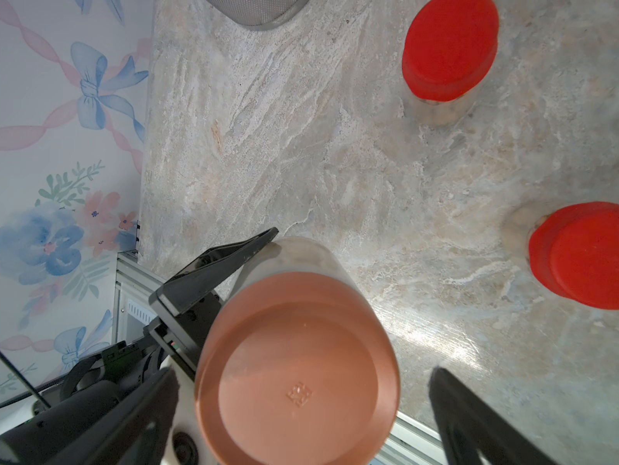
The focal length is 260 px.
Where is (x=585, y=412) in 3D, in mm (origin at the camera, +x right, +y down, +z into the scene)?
(307, 186, 293)

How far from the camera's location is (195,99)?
49.3 centimetres

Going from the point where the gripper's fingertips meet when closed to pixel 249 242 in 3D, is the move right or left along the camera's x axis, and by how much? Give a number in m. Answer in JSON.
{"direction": "left", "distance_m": 0.041}

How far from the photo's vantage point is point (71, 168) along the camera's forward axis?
515 mm

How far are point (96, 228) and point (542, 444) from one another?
0.845 m

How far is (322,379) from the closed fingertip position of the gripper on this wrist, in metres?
0.005

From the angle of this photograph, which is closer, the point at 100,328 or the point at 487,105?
the point at 487,105

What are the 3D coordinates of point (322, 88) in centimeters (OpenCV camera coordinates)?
(1.8, -19.9, 38.7)

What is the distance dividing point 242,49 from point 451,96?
0.364 meters

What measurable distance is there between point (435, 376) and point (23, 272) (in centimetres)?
71.7

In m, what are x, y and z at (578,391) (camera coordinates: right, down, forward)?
(0.300, 0.165, 0.294)

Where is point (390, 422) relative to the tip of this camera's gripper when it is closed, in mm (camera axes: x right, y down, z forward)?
(32, 18, 6)

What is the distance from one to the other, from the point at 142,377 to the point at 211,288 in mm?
116

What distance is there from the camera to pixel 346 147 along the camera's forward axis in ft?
1.242

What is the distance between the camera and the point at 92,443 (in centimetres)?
6.2

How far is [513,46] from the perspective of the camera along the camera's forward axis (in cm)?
29.0

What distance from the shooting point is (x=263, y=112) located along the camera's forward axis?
17.01 inches

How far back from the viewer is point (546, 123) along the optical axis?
0.284 metres

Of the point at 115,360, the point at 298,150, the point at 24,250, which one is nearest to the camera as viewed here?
the point at 115,360

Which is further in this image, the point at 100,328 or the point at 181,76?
the point at 100,328

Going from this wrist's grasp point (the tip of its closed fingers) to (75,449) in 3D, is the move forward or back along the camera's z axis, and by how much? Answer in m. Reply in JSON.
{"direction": "back", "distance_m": 0.034}

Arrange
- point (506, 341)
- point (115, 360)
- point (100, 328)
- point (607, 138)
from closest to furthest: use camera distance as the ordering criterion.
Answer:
point (115, 360) < point (607, 138) < point (506, 341) < point (100, 328)

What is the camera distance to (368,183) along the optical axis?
371 mm

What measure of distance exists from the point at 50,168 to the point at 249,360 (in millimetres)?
633

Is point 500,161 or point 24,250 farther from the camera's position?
point 24,250

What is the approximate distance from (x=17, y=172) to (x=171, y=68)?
0.320 meters

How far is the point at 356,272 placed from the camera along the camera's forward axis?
39.0 centimetres
